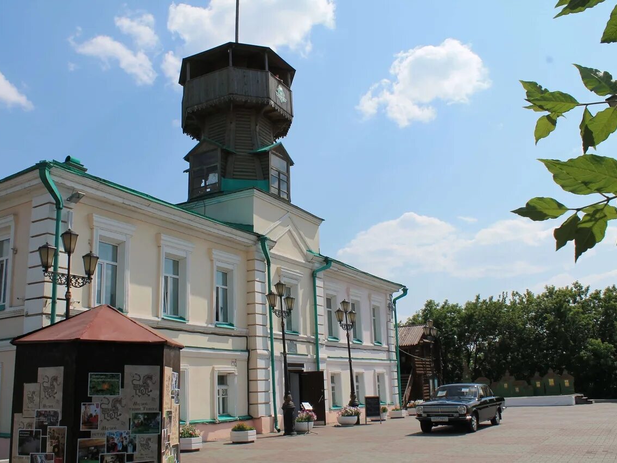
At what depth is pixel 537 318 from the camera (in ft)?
166

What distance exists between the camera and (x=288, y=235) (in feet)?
78.9

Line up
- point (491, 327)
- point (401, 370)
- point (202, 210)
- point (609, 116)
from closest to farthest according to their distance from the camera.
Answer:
point (609, 116)
point (202, 210)
point (401, 370)
point (491, 327)

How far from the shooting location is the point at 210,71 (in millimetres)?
26812

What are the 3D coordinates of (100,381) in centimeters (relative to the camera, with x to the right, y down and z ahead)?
(-252, 181, 698)

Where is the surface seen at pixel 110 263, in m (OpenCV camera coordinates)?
(-5.58, 0.90, 16.30)

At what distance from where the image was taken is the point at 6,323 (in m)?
14.5

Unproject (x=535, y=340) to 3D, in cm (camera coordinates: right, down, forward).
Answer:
(1893, 906, 4903)

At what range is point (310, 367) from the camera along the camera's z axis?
24.0 metres

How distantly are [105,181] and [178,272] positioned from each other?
13.9ft

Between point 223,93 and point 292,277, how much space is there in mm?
8307

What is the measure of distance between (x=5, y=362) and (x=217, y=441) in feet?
22.8

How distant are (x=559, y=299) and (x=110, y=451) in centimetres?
4851

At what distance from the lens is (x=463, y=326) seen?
2119 inches

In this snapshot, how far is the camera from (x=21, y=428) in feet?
22.9

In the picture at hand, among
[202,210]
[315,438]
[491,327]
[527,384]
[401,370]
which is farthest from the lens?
[491,327]

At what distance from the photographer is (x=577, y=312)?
48250 mm

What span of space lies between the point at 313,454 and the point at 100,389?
8.25m

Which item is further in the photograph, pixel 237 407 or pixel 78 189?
pixel 237 407

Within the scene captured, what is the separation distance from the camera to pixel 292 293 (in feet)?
79.3

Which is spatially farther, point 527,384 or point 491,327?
point 491,327

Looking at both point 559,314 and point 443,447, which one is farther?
point 559,314

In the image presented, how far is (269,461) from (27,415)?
707 cm
